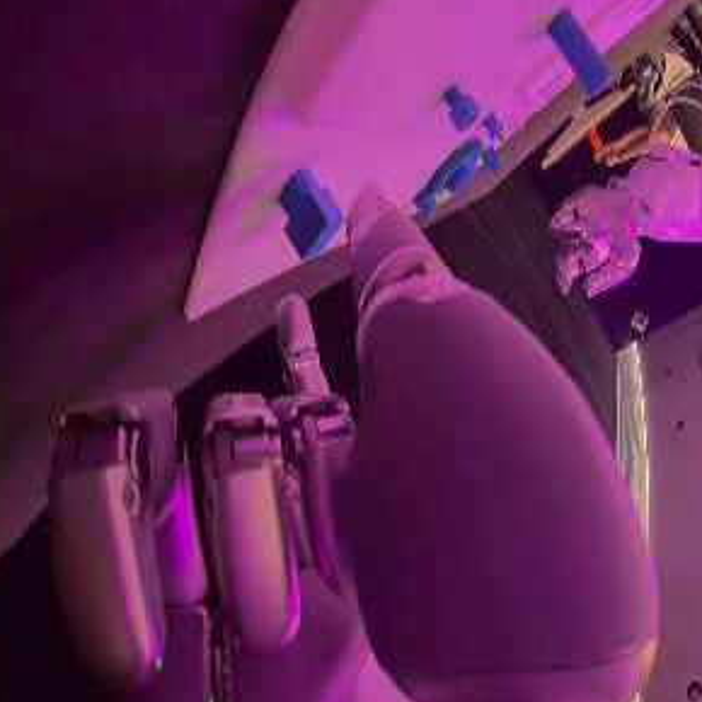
<question>What's the actual width across the small blue block near <313, 219>?</question>
<answer>0.8 inches</answer>
<question>How much distance separates the camera from the small blue block near <313, 219>?</question>
<answer>4.7 inches</answer>
